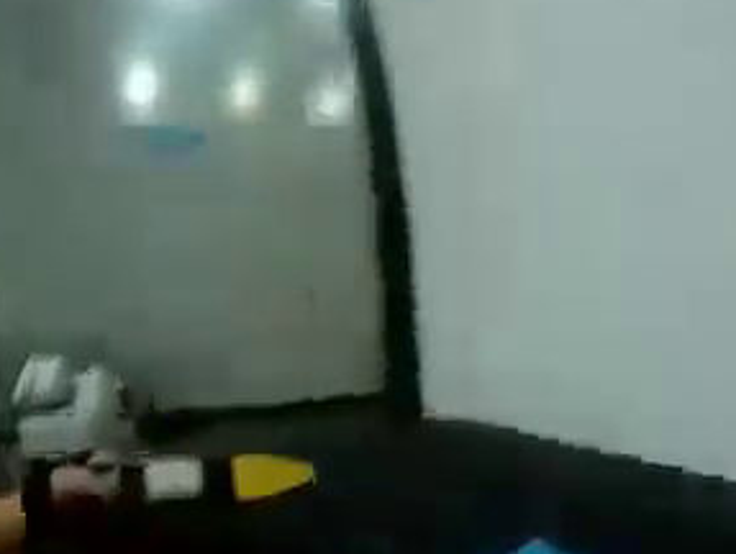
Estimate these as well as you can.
From the camera's viewpoint, the closer of the spot at pixel (x=342, y=188) and the spot at pixel (x=191, y=411) is the spot at pixel (x=191, y=411).
The camera is separated from the spot at pixel (x=165, y=314) by 84.4 cm.
The distance between the camera and the spot at pixel (x=193, y=350) comes out to 86.6 cm.
Comparing the spot at pixel (x=375, y=129) and the spot at pixel (x=611, y=370), the more distant object is the spot at pixel (x=375, y=129).
